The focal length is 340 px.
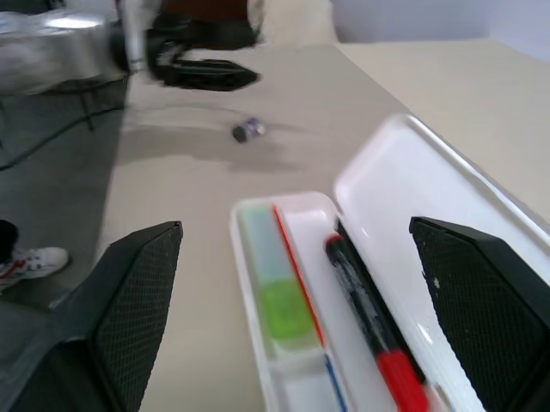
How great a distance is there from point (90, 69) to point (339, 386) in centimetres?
32.6

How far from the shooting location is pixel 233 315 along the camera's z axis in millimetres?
227

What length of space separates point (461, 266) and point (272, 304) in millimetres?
159

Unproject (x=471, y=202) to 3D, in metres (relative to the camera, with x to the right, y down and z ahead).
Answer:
(0.116, -0.002, 0.195)

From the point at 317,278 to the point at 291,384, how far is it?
7.9 centimetres

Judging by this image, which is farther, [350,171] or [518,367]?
[350,171]

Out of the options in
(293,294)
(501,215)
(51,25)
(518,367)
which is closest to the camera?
(518,367)

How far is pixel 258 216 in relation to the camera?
0.933 feet

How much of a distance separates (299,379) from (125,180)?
0.25 meters

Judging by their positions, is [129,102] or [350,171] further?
[129,102]

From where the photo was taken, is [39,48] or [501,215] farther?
[39,48]

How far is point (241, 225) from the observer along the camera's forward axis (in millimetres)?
279

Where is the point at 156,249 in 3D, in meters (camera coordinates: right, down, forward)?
(-0.028, 0.011, 0.082)

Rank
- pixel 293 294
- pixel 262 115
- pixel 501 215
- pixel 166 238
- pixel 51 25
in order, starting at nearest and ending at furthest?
1. pixel 166 238
2. pixel 501 215
3. pixel 293 294
4. pixel 51 25
5. pixel 262 115

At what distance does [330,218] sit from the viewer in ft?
0.96

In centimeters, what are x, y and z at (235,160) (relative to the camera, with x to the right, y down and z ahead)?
(-3.7, -4.8, 36.2)

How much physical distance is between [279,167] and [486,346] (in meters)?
0.30

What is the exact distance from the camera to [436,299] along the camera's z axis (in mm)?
88

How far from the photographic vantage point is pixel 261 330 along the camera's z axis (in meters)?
0.22

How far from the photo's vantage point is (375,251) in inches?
9.52

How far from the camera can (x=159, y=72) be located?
0.31 metres

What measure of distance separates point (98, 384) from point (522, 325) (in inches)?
2.98

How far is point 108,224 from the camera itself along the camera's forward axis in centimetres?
28.8
